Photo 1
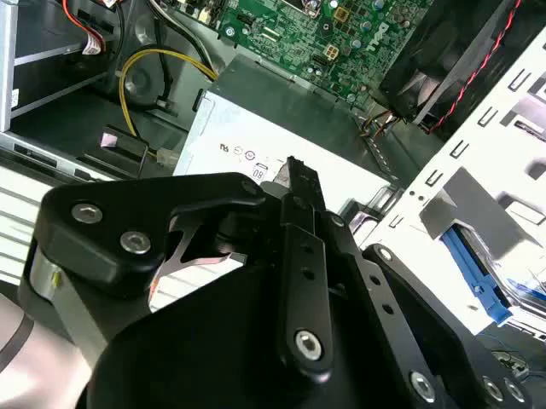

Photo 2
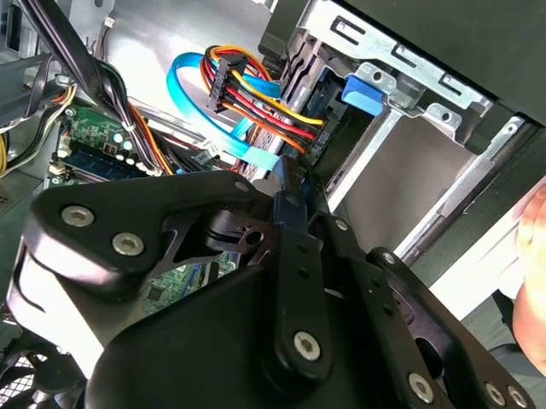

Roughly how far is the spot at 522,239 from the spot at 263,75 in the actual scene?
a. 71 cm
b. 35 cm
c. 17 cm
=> b
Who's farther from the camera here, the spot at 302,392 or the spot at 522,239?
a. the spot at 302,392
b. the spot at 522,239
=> b
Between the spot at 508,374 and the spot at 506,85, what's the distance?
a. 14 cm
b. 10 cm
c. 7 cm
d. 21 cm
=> b
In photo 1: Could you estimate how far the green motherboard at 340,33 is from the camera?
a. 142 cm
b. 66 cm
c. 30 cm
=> c
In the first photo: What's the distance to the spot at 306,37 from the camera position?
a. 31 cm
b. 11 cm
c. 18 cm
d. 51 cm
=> a
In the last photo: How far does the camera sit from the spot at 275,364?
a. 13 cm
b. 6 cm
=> b
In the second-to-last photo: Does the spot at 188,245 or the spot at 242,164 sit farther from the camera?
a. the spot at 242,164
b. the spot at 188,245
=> a
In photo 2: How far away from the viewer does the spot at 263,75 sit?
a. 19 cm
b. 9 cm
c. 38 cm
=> a
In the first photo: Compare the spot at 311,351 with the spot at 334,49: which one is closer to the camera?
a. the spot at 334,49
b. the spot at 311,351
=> b
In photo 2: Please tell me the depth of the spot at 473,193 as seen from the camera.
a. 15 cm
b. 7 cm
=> a
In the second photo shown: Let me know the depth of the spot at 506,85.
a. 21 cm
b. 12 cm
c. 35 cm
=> b
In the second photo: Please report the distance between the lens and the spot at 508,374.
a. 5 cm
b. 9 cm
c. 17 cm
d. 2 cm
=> b
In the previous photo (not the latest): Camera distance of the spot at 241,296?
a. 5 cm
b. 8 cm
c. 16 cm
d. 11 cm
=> b
